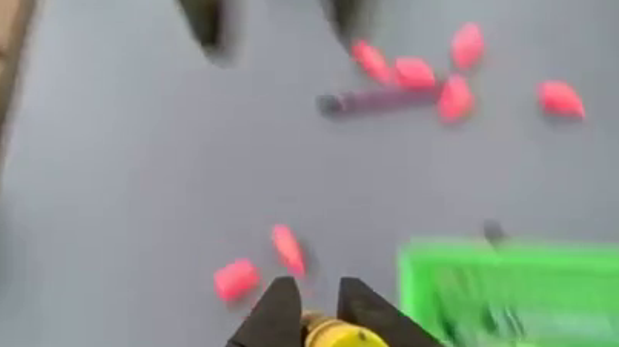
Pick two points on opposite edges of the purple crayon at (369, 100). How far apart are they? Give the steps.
Actual size ≈ 7.9 cm
Endpoints: (319, 107), (439, 92)
Apparent size = √((439 - 319)² + (107 - 92)²) = 121 px
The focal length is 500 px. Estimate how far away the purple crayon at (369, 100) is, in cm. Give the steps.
Distance = focal length · actual size / apparent size = 500 · 7.9 / 121 = 32.6 cm
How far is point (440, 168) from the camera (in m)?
0.301
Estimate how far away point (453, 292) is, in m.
0.238
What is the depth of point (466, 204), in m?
0.286
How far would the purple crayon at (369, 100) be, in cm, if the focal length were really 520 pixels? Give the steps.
Distance = focal length · actual size / apparent size = 520 · 7.9 / 121 = 34.0 cm
